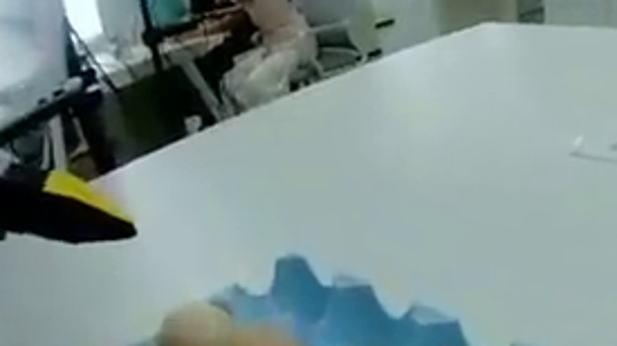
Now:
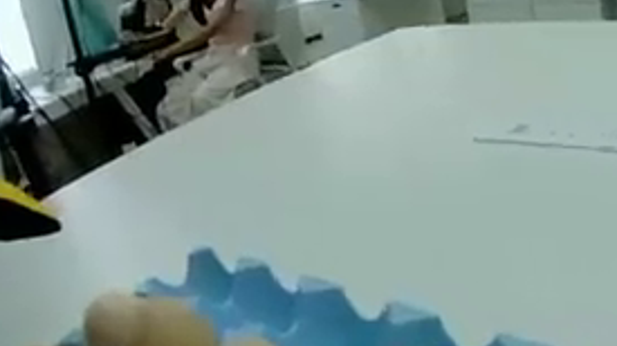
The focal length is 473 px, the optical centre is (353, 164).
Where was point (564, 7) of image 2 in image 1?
out of view
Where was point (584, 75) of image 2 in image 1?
out of view
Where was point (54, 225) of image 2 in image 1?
[127, 229]
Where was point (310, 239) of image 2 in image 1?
[403, 250]
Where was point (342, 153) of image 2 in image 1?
[432, 156]
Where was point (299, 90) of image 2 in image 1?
[381, 81]
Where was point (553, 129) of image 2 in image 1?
out of view
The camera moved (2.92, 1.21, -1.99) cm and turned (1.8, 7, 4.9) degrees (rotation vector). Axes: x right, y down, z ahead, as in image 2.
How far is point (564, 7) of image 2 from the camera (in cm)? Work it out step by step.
In image 1: out of view, so can't triangulate
Depth ~ 224.1 cm
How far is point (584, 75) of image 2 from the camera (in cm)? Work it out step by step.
In image 1: out of view, so can't triangulate
Depth ~ 51.9 cm
